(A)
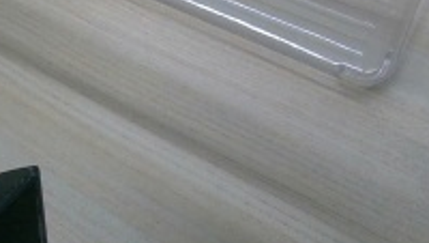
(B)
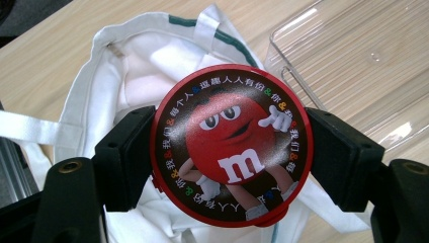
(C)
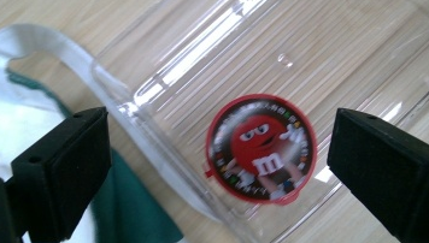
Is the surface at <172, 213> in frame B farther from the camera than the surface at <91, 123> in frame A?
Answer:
Yes
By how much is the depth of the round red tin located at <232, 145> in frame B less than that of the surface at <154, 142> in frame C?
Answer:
15.6 cm
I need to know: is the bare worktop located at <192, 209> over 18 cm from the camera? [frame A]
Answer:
No
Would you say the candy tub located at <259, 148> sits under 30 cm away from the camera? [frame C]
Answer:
Yes
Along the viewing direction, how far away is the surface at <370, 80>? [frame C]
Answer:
~24.0 cm
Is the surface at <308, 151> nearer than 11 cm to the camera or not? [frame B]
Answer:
Yes
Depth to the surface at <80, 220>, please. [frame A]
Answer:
~14.5 cm
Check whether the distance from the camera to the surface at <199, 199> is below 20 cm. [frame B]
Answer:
Yes
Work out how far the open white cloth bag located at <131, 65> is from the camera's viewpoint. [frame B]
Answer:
~30.4 cm
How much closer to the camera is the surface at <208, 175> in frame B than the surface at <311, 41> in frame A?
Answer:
7.6 cm
